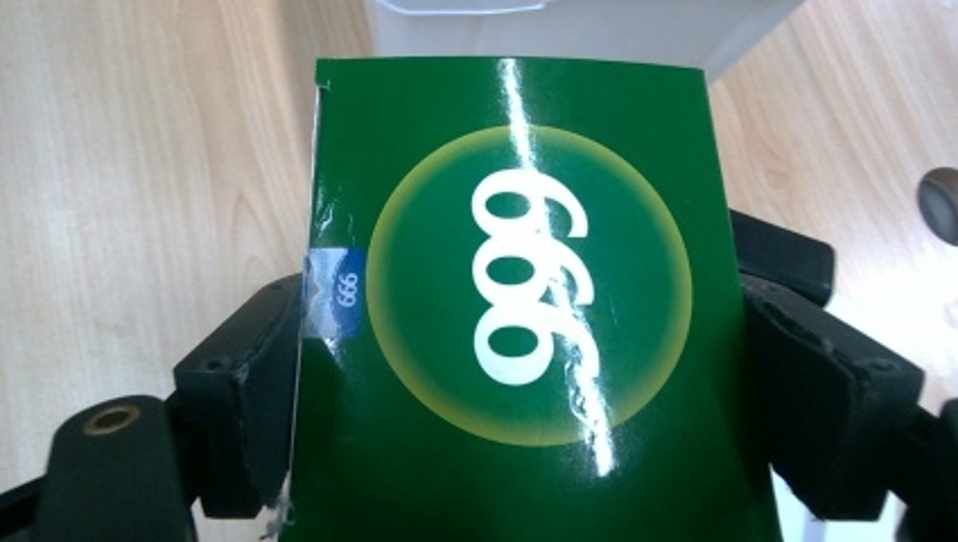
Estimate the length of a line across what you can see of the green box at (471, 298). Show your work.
Actual size ~ 7.5 cm
Edge pixels: (305, 298), (738, 300)
Apparent size = sqrt((738 - 305)**2 + (300 - 298)**2) = 433 px
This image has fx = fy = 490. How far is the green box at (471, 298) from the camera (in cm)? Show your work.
Depth = focal length * actual size / apparent size = 490 * 7.5 / 433 = 8.5 cm
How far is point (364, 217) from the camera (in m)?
0.09
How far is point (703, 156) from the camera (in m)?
0.09
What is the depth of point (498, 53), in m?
0.17
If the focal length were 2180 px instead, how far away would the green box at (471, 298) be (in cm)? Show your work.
Depth = focal length * actual size / apparent size = 2180 * 7.5 / 433 = 37.8 cm
